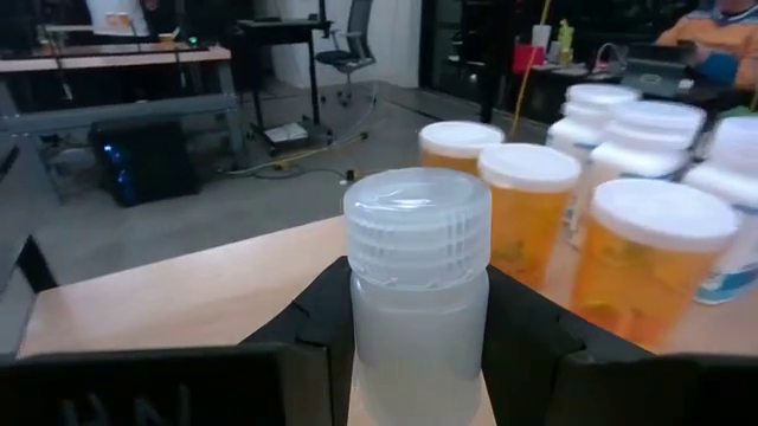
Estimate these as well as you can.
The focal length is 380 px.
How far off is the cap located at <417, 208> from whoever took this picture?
0.080 meters
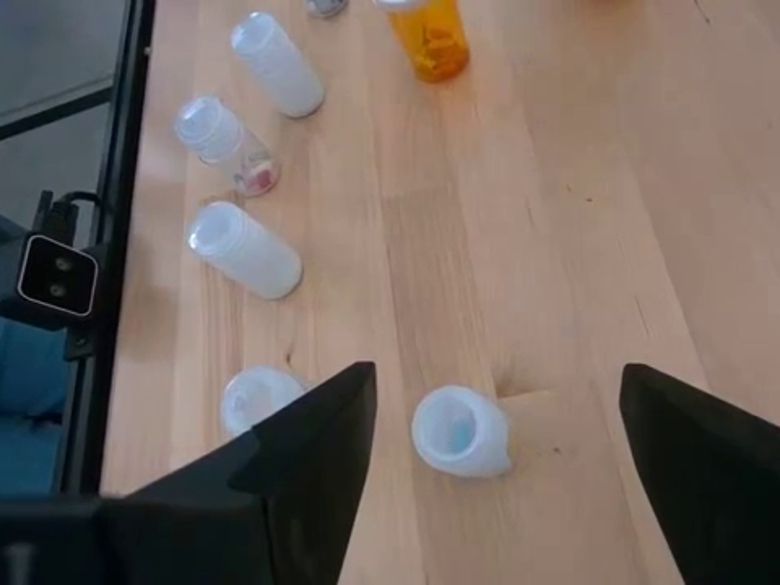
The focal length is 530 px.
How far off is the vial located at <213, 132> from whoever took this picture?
0.297 meters
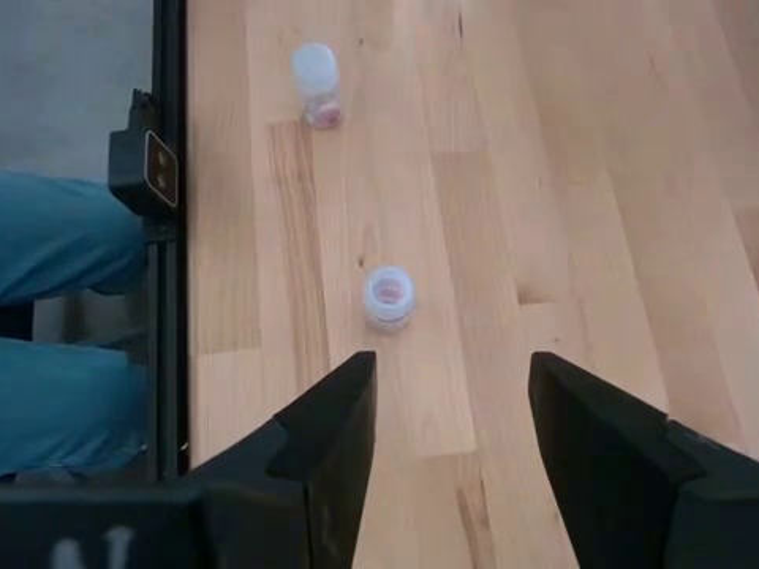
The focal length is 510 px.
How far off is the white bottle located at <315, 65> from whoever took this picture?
0.359 meters
